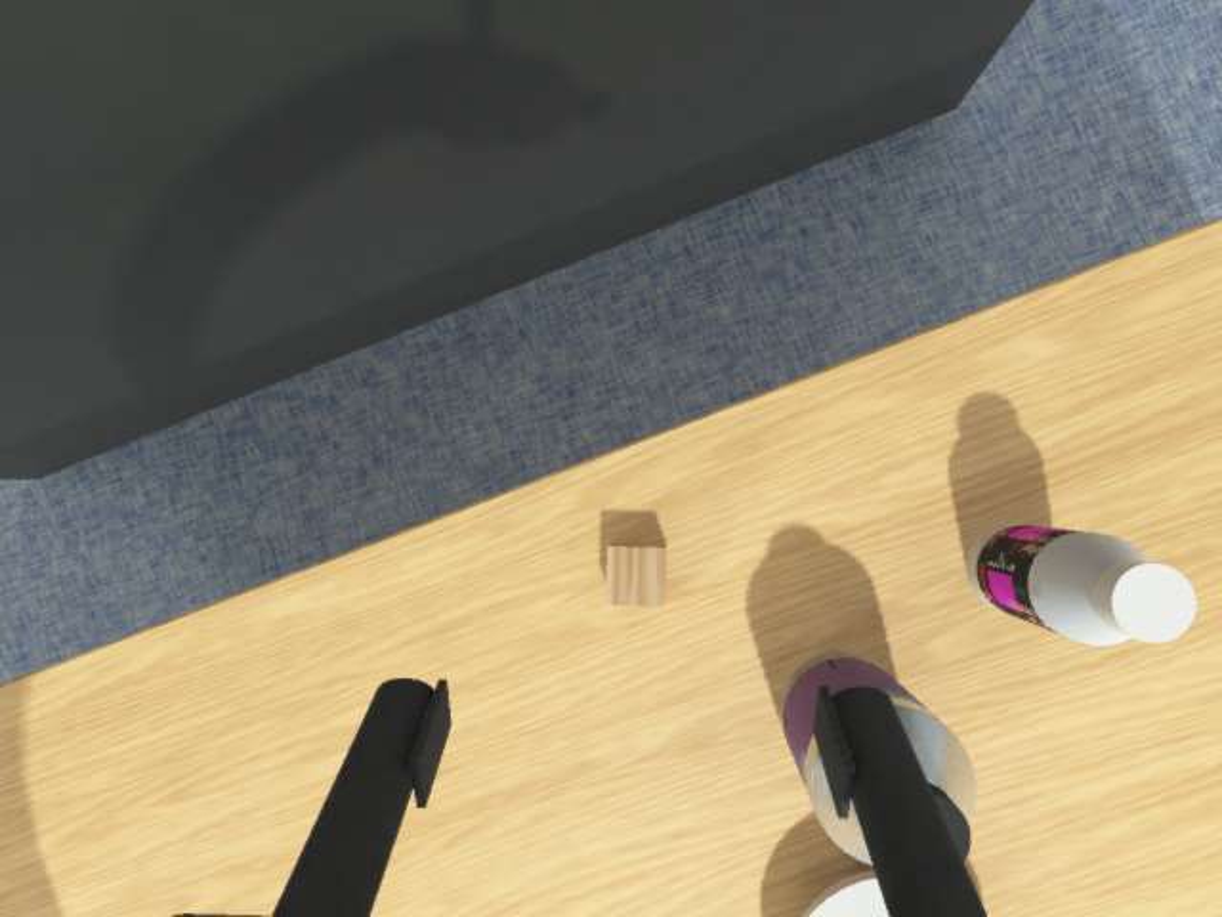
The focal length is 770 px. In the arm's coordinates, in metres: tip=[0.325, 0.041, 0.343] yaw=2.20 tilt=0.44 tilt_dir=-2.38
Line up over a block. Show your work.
Block: pixel (636, 574)
Spot straight below the gripper: (663, 570)
Offset right in the picture ≈ -0.014 m
Offset up in the picture ≈ -0.002 m
Picture right, in the arm's axes = (cos(yaw), sin(yaw)) = (cos(2.20), sin(2.20)) = (-0.589, 0.808)
Picture up, in the arm's axes = (-sin(yaw), cos(yaw)) = (-0.808, -0.589)
Move = offset right · picture right + offset up · picture up = -0.014 · (-0.589, 0.808) + (-0.002) · (-0.808, -0.589) = (0.010, -0.010) m
Target = tip + move = (0.325, 0.041) + (0.010, -0.010) = (0.335, 0.031) m
Length of the move = √(0.010² + (-0.010)²) = 0.014 m
Lined up already (within 0.02 m)? 0.014 < 0.02, so yes
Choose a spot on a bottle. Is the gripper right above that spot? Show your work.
Bottle: pixel (919, 725)
Spot straight below the gripper: (663, 570)
Offset right in the picture ≈ 0.106 m
Offset up in the picture ≈ -0.051 m
Picture right, in the arm's axes = (cos(yaw), sin(yaw)) = (cos(2.20), sin(2.20)) = (-0.589, 0.808)
Picture up, in the arm's axes = (-sin(yaw), cos(yaw)) = (-0.808, -0.589)
Move = offset right · picture right + offset up · picture up = 0.106 · (-0.589, 0.808) + (-0.051) · (-0.808, -0.589) = (-0.021, 0.116) m
Target = tip + move = (0.325, 0.041) + (-0.021, 0.116) = (0.304, 0.157) m
Length of the move = √((-0.021)² + 0.116²) = 0.118 m
Lined up (within 0.02 m)? 0.118 ≥ 0.02, so no
